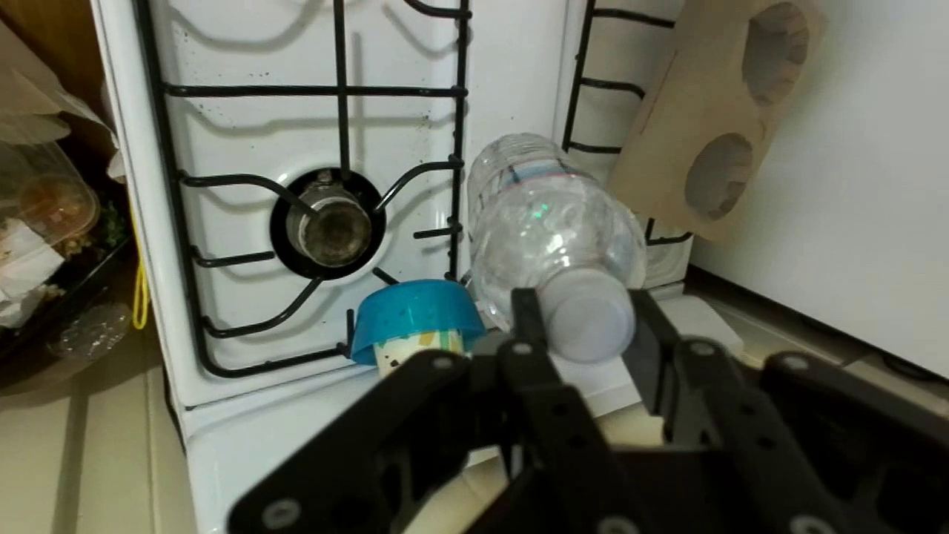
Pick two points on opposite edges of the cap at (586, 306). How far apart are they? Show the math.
Real span ~ 2.6 cm
Edge pixels: (577, 268), (600, 361)
Apparent span = sqrt((600 - 577)**2 + (361 - 268)**2) = 96 px
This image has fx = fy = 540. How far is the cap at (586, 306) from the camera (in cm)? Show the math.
Distance from the camera = focal length * real span / apparent span = 540 * 2.6 / 96 = 14.6 cm
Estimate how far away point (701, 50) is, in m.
0.46
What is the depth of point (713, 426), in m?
0.09
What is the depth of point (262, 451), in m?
0.43
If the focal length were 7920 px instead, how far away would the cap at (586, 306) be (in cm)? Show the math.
Distance from the camera = focal length * real span / apparent span = 7920 * 2.6 / 96 = 214.5 cm
